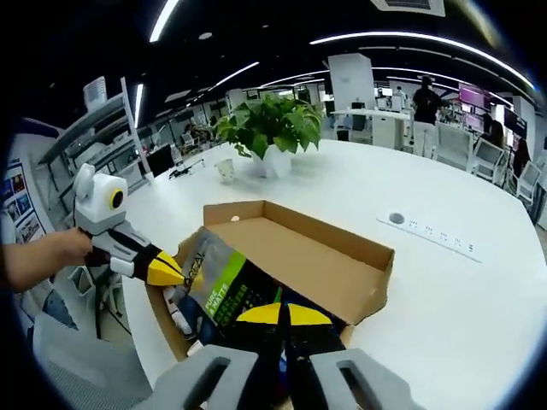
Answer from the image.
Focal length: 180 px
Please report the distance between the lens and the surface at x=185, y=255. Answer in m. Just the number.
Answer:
0.292
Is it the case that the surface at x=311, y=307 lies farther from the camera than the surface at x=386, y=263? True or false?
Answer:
false
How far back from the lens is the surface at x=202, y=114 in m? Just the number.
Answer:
5.102
